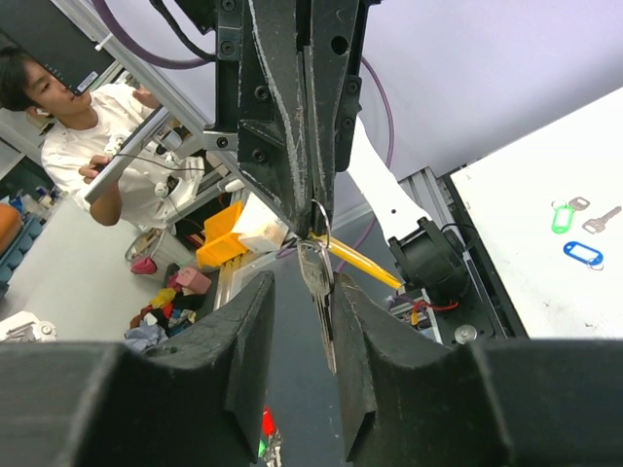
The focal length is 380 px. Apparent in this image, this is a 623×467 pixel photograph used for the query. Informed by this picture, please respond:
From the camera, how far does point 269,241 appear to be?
90.4cm

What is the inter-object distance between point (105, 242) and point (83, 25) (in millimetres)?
2299

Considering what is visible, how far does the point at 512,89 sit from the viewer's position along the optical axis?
2.202 feet

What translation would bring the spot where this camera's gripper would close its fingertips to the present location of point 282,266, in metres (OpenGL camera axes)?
(-0.058, -0.059, -0.729)

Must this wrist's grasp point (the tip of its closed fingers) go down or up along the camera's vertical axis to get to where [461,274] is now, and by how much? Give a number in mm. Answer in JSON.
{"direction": "down", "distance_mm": 41}

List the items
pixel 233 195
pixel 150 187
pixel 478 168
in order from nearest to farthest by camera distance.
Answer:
pixel 478 168
pixel 233 195
pixel 150 187

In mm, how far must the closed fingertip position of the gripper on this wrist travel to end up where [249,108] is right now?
88

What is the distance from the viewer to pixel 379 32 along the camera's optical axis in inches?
23.57

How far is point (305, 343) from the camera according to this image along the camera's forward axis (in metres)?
0.699

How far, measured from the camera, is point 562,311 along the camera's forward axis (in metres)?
0.476

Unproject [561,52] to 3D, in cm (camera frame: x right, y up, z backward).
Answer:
(41.8, 29.9, -62.9)

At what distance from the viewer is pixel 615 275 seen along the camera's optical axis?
1.523ft

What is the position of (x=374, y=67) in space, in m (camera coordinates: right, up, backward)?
(0.108, 0.275, -0.638)

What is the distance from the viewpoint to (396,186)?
0.517 meters

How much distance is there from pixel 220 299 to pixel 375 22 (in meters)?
0.687

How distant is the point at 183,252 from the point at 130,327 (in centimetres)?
62.0

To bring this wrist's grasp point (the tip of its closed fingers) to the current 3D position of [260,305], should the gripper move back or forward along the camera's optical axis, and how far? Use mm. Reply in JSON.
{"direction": "back", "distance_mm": 44}

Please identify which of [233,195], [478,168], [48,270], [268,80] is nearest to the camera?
[268,80]

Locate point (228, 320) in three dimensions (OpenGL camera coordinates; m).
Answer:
(-0.020, -0.022, -0.093)

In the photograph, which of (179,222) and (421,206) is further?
(179,222)

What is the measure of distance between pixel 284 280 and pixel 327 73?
2.339ft

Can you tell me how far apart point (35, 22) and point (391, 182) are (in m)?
0.671

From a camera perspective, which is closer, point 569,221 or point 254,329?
point 254,329

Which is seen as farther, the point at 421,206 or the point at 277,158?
the point at 421,206

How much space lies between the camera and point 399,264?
0.505m

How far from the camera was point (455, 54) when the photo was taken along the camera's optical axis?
627mm

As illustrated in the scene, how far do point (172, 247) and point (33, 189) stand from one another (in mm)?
1015
